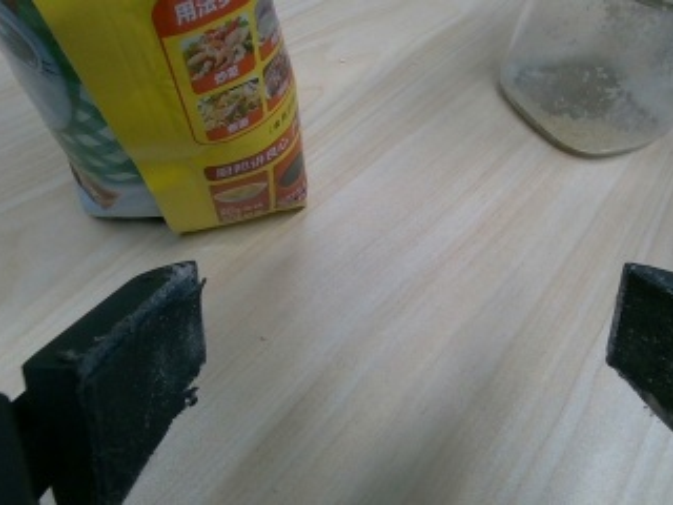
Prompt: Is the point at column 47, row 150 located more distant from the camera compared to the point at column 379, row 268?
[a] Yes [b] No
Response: [a]

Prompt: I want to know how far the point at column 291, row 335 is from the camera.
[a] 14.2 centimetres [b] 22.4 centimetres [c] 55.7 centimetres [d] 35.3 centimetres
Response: [a]

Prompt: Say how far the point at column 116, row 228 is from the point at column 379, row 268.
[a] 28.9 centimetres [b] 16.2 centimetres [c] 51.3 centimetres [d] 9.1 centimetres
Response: [d]

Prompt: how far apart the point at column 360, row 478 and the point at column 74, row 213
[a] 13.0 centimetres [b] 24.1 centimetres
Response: [a]

